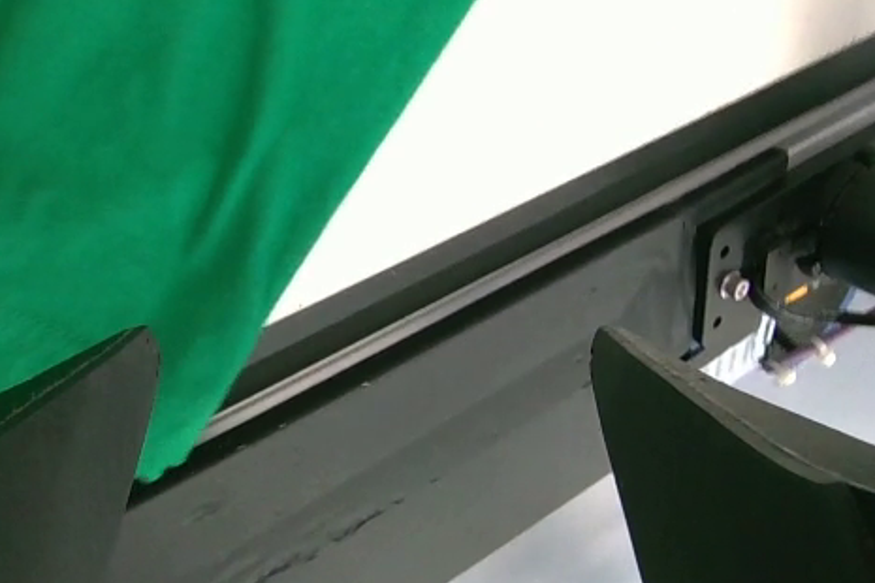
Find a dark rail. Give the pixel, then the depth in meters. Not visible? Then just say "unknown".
(525,288), 0.28 m
